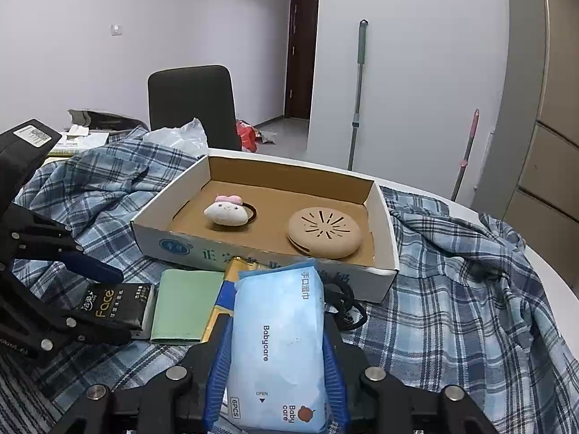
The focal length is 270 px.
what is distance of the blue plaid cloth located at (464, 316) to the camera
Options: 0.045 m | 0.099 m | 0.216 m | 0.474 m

0.216 m

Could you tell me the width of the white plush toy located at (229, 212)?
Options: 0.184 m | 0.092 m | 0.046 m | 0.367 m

0.046 m

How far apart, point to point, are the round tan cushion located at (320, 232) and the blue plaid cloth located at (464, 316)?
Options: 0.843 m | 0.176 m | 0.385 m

0.176 m

